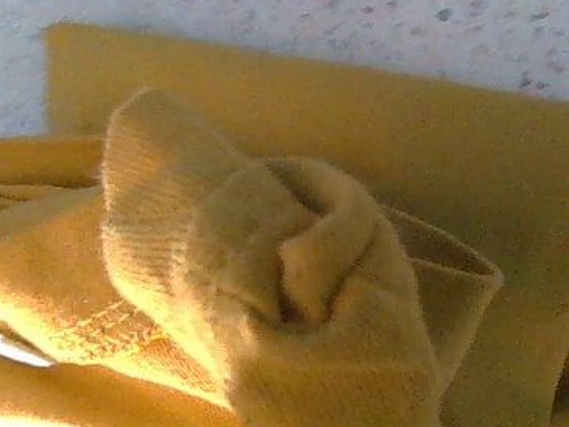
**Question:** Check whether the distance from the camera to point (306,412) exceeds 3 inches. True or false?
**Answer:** False

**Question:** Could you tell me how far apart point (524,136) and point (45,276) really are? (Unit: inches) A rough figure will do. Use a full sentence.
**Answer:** The vector from point (524,136) to point (45,276) has a length of 4 inches.

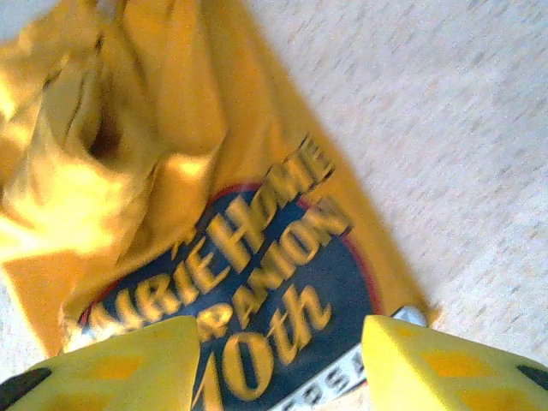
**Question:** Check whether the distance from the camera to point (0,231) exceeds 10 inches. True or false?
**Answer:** False

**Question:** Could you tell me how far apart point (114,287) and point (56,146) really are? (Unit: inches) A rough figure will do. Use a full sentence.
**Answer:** The vector from point (114,287) to point (56,146) has a length of 3 inches.

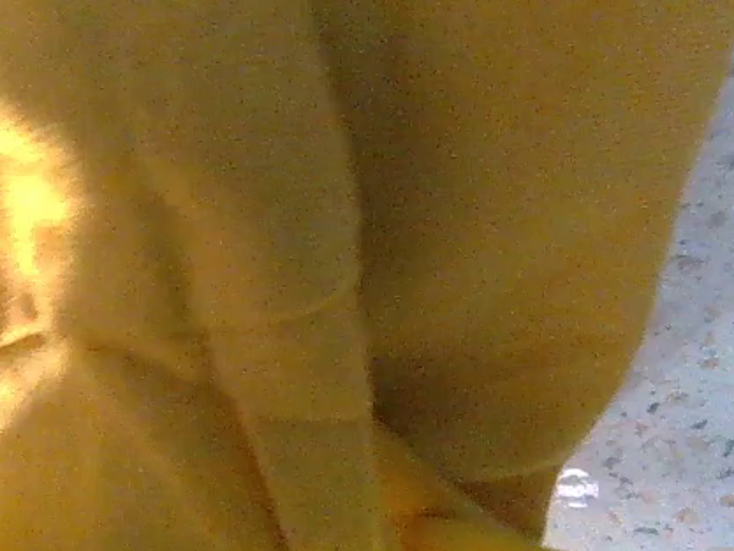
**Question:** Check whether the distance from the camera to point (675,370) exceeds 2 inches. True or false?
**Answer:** True

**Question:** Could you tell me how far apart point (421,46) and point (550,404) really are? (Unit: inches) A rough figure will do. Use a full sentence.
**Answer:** The vector from point (421,46) to point (550,404) has a length of 2 inches.

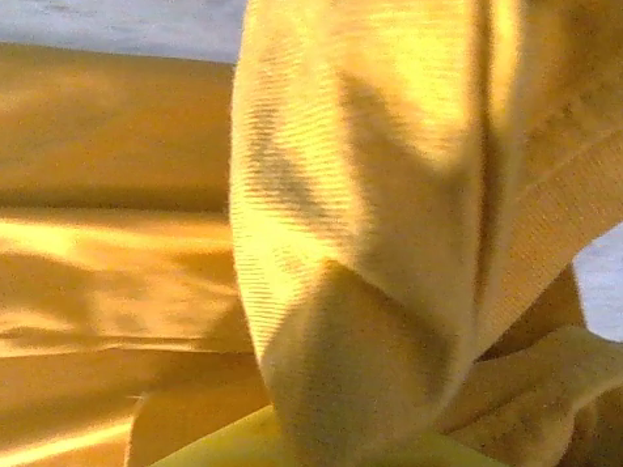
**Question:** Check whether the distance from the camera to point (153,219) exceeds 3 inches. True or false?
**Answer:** True

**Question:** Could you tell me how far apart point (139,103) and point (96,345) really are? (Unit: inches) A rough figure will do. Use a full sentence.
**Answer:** The vector from point (139,103) to point (96,345) has a length of 4 inches.

